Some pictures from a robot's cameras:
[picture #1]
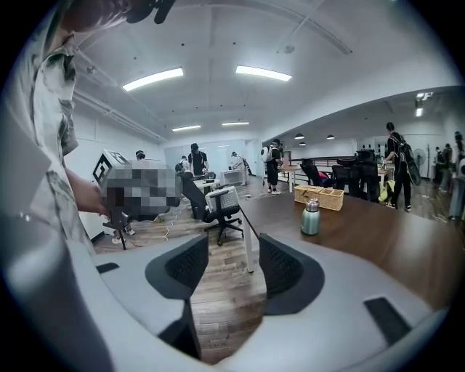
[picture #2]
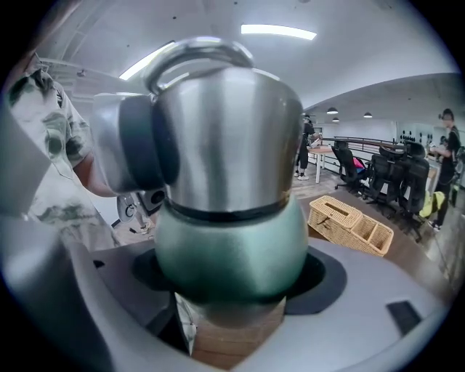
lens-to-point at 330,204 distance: 0.35 m.
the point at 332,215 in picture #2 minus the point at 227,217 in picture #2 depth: 0.23 m.
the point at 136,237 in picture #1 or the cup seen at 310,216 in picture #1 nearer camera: The cup seen at 310,216 in picture #1.
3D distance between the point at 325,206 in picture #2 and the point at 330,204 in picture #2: 0.03 m.
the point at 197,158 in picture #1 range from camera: 2.73 m.
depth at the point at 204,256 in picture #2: 0.06 m.
